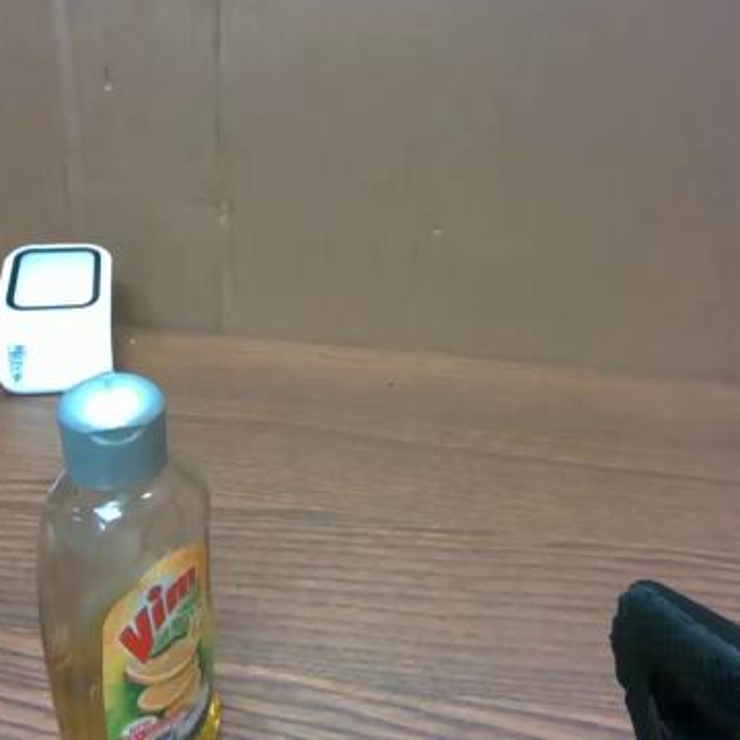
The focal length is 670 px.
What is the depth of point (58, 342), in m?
0.513
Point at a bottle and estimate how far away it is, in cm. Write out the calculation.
Pixel: (122, 545)
Endpoints: (37, 562), (205, 553)
Size in pixels = √((205 - 37)² + (562 - 553)²) = 168 px
Real size ≈ 5.3 cm
Distance = focal length · real size / size in pixels = 670 · 5.3 / 168 = 21.1 cm
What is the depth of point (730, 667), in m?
0.070
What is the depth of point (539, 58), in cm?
51.2
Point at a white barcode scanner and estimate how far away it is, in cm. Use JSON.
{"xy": [52, 297], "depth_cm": 53.3}
